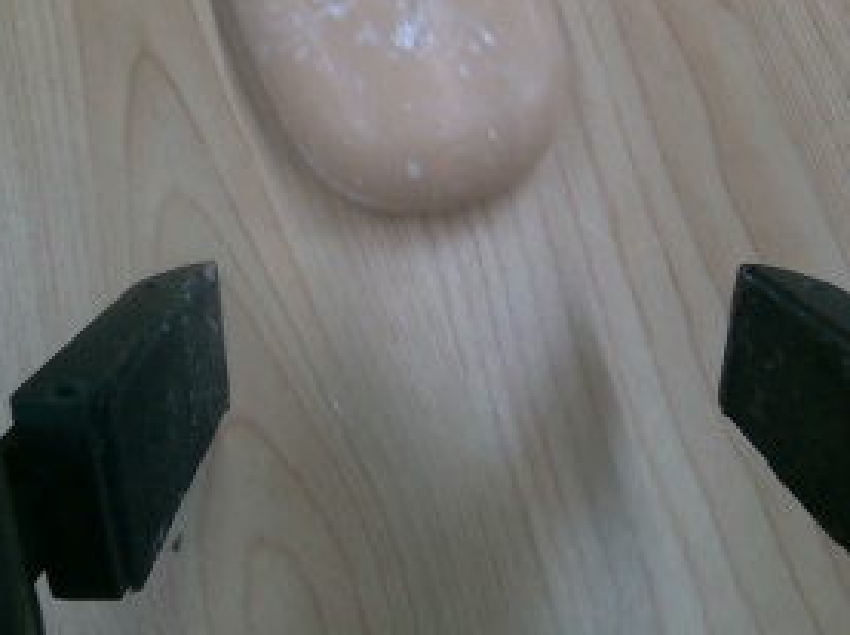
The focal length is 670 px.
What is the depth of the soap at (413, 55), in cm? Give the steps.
Real size ≈ 5.7 cm
Edges: (250, 55), (566, 55)
Apparent size = 566 - 250 = 316 px
Distance from the camera = focal length * real size / apparent size = 670 * 5.7 / 316 = 12.1 cm
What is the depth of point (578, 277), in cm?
13.5
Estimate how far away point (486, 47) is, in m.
0.115
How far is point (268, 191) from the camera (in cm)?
13.2
